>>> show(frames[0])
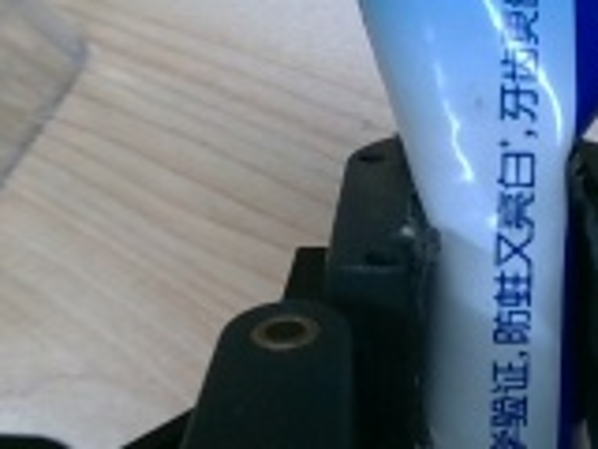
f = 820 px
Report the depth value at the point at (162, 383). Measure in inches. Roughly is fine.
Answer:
7
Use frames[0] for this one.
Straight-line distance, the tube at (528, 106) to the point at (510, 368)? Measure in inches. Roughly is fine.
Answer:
1
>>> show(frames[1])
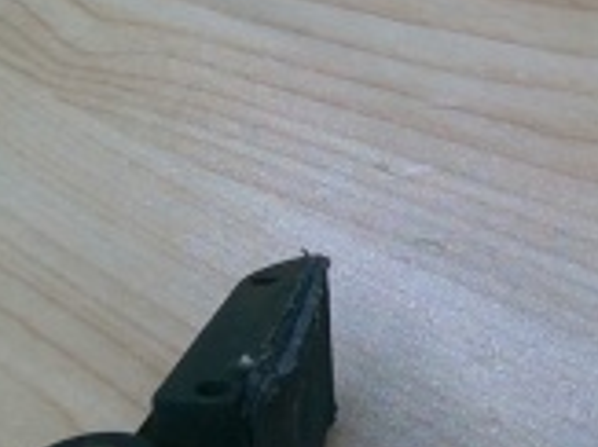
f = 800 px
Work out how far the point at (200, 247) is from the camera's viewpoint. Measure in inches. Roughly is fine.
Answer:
5
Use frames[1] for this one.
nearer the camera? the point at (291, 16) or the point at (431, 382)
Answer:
point at (431, 382)
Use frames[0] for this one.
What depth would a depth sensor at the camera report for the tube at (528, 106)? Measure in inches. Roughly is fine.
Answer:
3
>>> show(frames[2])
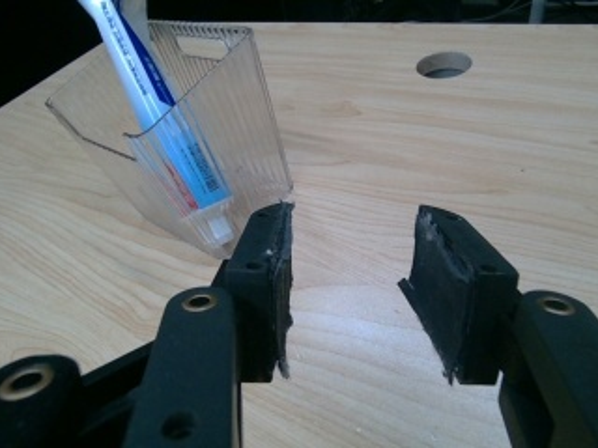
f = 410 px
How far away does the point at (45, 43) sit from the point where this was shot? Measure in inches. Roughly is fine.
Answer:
31
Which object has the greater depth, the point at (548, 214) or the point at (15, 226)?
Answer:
point at (15, 226)
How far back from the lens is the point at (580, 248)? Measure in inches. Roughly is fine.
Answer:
8
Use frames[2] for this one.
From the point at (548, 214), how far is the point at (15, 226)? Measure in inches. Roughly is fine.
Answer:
16
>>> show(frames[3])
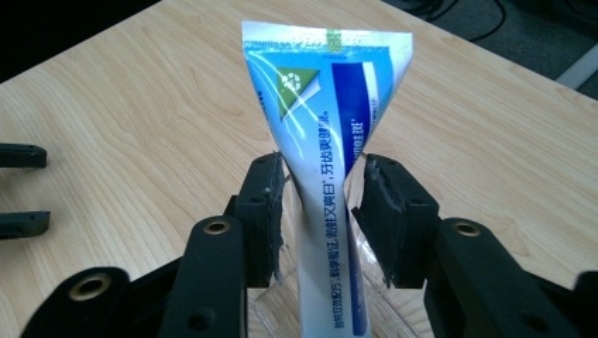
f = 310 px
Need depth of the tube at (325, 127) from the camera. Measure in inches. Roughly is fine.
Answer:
3
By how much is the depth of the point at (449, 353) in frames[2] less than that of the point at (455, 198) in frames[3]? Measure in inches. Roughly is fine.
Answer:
6
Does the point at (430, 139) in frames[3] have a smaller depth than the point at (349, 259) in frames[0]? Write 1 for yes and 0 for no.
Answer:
0
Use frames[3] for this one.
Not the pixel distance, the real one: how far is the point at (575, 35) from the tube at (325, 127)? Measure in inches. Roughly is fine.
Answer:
66
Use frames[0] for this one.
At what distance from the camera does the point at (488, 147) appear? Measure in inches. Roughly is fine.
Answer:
3
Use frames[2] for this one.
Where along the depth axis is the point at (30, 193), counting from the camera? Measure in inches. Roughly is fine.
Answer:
16
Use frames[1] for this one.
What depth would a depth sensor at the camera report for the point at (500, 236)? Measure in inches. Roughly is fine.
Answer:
5
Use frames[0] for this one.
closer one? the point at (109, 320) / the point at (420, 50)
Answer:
point at (420, 50)
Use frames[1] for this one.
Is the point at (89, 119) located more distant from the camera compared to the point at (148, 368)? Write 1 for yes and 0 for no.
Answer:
1
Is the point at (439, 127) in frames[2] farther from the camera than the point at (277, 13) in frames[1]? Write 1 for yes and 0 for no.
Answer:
1
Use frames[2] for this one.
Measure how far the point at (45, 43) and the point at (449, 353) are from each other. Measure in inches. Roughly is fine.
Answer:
37
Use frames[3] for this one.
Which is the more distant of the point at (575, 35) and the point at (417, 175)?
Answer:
point at (575, 35)
